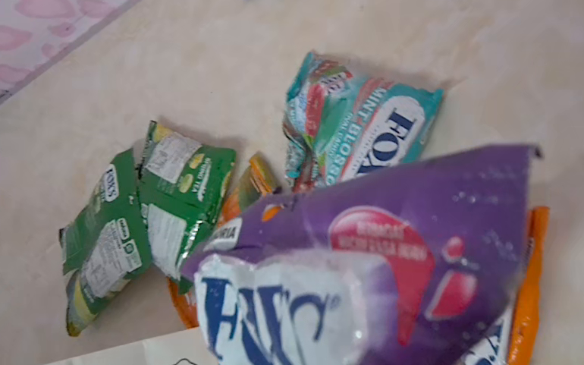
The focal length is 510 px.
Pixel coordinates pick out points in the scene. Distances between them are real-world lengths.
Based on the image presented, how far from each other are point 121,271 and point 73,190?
7.90 inches

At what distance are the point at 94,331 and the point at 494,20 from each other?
1.736ft

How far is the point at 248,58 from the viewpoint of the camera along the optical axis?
1.755ft

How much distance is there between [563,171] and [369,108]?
146mm

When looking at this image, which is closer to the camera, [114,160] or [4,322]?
[114,160]

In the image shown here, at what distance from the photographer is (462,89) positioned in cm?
38.1

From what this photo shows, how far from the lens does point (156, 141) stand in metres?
0.567

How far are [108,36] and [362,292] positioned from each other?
710 mm

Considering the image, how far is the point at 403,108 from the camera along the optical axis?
379mm

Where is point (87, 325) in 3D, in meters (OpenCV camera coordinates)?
(-0.224, 0.148, 0.607)

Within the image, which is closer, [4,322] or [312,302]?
[312,302]

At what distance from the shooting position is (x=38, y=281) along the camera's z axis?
0.713 meters

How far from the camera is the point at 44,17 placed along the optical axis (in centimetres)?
74.5

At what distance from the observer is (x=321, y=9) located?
1.584ft

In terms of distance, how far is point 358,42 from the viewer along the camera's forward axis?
0.450 metres

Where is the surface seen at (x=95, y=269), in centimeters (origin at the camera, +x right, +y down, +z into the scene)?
(-20.4, 8.5, 56.9)

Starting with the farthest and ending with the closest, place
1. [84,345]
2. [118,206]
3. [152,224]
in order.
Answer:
[84,345] → [118,206] → [152,224]
